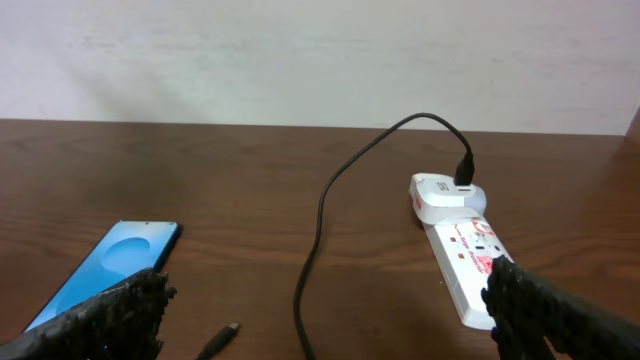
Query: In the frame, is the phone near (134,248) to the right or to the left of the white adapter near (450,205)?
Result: Left
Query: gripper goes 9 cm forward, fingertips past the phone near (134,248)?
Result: No
